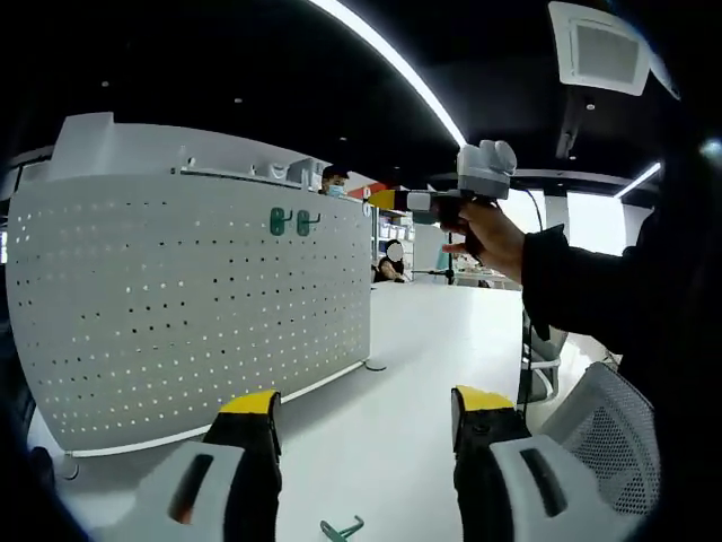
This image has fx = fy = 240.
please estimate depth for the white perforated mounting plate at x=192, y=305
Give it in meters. 0.253 m.
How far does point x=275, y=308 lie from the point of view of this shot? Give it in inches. 14.2 in.
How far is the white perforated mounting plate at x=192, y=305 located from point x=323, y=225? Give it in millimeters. 263 mm.
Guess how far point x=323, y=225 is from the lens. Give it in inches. 16.7 in.
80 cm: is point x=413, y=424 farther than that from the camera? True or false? False.
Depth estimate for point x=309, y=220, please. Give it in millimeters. 397 mm.
